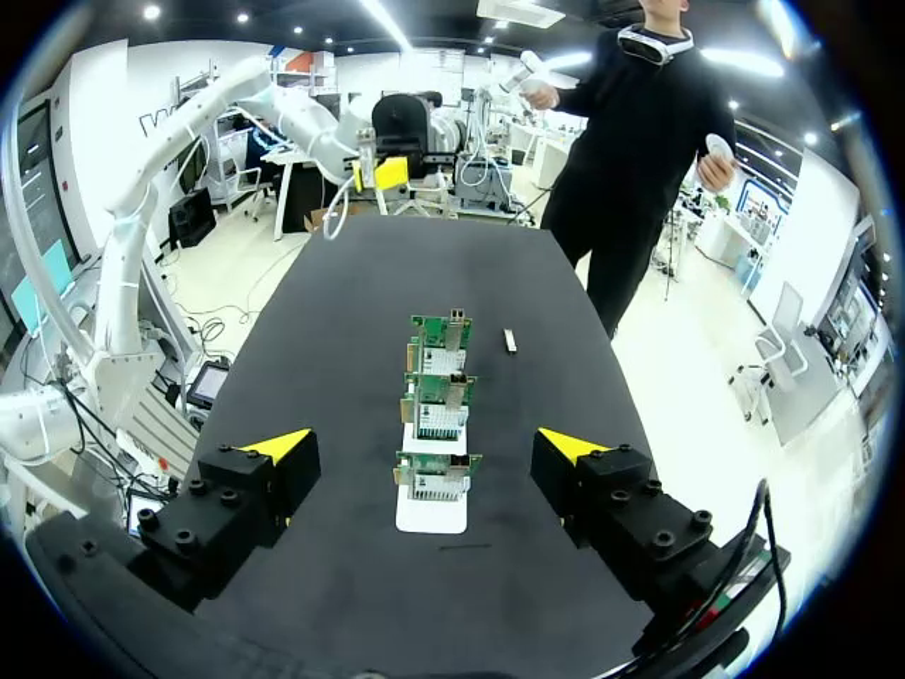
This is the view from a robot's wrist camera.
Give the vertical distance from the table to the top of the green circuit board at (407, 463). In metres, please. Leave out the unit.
0.147
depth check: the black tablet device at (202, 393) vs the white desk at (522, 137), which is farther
white desk
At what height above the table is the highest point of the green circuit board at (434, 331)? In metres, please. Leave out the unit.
0.144
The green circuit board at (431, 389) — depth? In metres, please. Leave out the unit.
0.272
